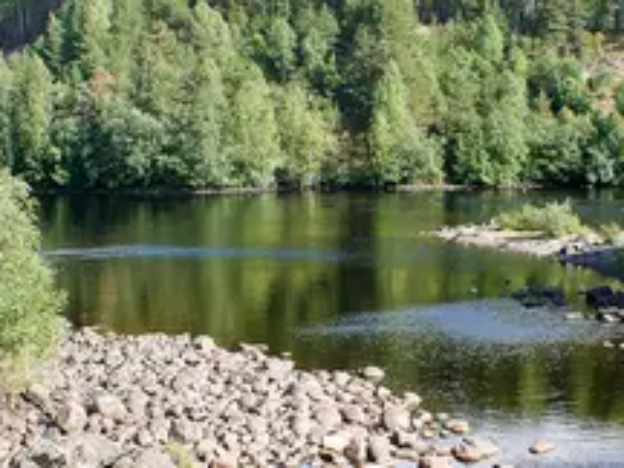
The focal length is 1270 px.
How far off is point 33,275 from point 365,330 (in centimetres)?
1629

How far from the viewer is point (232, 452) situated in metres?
34.9

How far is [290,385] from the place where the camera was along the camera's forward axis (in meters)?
41.7

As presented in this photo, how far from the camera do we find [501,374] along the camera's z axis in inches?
1749

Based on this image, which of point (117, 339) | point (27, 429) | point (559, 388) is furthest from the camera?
point (117, 339)

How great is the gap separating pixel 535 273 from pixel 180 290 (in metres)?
20.0

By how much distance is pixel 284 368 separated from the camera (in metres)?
44.6

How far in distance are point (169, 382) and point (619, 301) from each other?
24.7 m

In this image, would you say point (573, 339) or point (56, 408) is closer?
point (56, 408)

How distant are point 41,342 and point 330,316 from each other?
1841 centimetres

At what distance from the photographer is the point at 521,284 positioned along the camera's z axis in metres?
65.6

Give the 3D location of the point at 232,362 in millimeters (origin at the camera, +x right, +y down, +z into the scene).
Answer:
(-2832, 4621, 45556)

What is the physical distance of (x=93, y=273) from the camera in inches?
2752

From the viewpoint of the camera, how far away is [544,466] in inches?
1316

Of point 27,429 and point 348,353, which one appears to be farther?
point 348,353

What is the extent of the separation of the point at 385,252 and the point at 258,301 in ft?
62.5

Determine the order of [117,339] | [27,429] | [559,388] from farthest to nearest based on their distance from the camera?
[117,339], [559,388], [27,429]

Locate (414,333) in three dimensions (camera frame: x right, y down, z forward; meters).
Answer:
(4.22, 4.10, 51.83)

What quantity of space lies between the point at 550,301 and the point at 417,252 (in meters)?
19.3

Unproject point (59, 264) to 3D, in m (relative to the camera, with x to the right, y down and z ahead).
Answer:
(-14.34, 1.77, 73.20)

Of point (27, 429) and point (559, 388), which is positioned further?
point (559, 388)

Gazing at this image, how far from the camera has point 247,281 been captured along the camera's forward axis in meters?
66.3

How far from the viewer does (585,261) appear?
73908 millimetres
